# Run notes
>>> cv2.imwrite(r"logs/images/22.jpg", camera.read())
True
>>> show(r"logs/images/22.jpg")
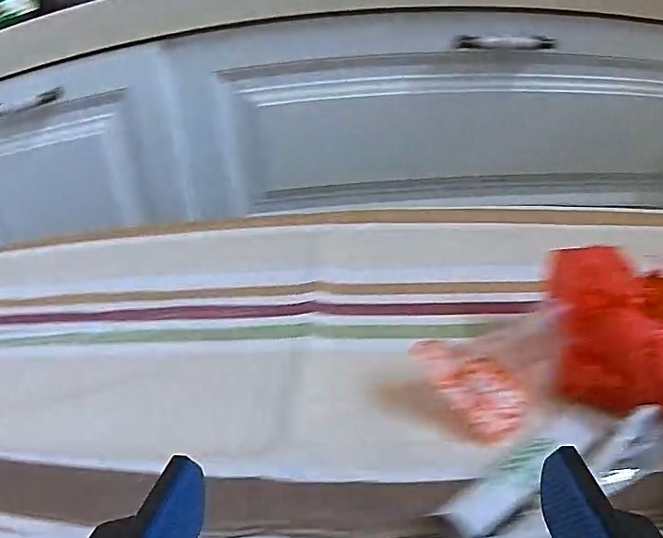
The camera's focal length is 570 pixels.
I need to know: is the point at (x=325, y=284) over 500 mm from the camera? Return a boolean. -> false
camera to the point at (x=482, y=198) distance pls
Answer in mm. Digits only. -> 716
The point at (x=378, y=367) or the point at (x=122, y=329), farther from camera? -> point at (x=122, y=329)
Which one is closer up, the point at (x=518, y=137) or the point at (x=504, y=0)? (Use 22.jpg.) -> point at (x=504, y=0)
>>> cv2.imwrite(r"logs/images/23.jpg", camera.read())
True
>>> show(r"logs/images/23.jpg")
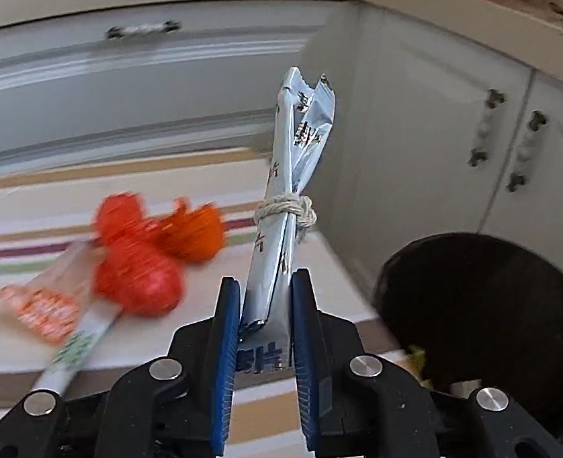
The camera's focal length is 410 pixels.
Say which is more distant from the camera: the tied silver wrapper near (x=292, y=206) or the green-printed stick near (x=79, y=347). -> green-printed stick
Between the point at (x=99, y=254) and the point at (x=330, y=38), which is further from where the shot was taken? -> point at (x=330, y=38)
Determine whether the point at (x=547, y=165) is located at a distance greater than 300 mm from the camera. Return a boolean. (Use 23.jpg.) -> true
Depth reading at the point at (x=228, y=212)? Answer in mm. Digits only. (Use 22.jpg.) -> 732
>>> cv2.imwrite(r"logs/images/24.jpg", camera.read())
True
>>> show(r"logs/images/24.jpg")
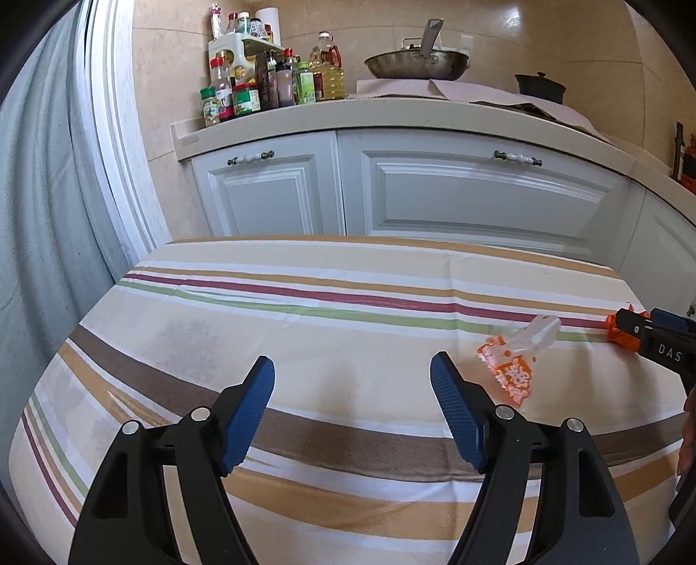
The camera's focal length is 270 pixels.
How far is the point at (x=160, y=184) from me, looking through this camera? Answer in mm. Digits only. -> 486
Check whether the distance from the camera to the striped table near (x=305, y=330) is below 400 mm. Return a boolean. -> true
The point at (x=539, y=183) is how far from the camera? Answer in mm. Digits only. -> 466
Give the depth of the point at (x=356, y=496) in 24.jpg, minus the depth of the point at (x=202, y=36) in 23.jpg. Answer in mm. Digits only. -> -515
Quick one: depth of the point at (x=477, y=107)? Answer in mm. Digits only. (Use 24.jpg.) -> 385
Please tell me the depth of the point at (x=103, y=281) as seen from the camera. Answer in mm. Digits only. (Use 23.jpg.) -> 247
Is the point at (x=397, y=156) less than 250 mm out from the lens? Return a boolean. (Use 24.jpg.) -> false
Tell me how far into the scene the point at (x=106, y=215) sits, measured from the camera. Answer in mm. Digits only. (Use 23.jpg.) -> 255
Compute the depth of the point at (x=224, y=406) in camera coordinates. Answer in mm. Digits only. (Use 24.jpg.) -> 79
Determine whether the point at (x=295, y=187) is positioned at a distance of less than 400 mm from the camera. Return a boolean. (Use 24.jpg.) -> false
